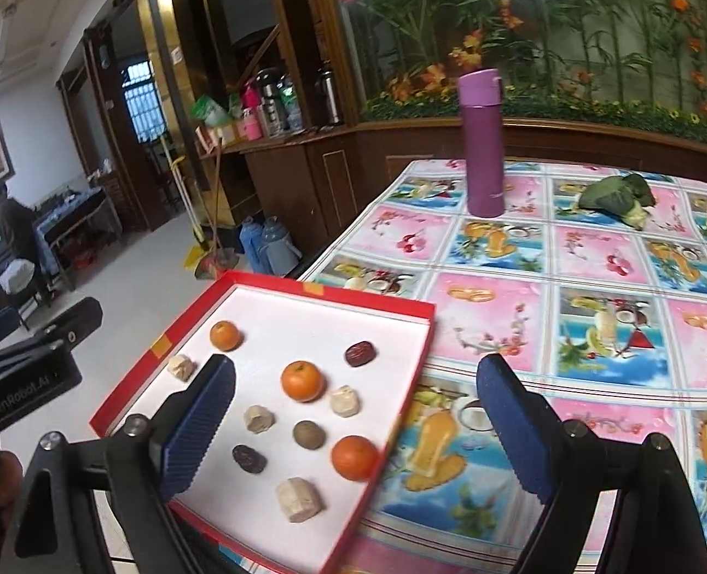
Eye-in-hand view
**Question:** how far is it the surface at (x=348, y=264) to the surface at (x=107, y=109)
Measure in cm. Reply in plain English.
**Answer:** 372.3 cm

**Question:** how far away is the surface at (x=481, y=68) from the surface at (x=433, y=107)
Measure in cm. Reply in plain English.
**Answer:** Looks like 28.1 cm.

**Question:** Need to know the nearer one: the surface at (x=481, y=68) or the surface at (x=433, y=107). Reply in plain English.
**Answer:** That would be the surface at (x=481, y=68).

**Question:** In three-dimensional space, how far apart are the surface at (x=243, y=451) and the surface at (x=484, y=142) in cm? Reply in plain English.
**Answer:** I'd say 47.1 cm.

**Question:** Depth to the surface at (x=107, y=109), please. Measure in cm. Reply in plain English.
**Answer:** It's 244.7 cm away.

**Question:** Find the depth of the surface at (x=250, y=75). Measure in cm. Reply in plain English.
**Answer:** Looks like 176.5 cm.

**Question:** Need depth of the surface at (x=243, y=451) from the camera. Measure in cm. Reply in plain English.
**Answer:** Estimated at 22.7 cm.

